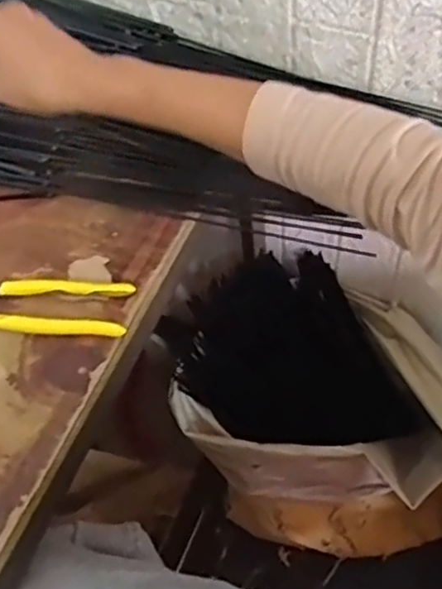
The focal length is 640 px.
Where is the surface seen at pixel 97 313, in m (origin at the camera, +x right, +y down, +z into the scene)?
(-0.100, 0.014, 0.536)

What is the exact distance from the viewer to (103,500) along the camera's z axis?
1.08 meters

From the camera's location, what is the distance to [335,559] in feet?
3.42

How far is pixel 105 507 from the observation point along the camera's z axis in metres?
1.08

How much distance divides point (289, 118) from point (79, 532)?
0.40 metres

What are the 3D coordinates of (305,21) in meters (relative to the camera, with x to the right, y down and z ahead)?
(0.077, -0.247, 0.562)

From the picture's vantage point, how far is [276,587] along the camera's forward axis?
3.688 feet

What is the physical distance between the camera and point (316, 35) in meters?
0.57

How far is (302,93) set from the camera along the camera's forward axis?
1.281ft

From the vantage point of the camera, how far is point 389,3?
0.51 meters

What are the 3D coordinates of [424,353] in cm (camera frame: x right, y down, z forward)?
(26.3, 7.5, 80.8)

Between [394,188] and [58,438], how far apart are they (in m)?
0.30

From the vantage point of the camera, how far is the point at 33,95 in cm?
42.6

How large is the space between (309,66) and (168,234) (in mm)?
214

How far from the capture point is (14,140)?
60.9 centimetres
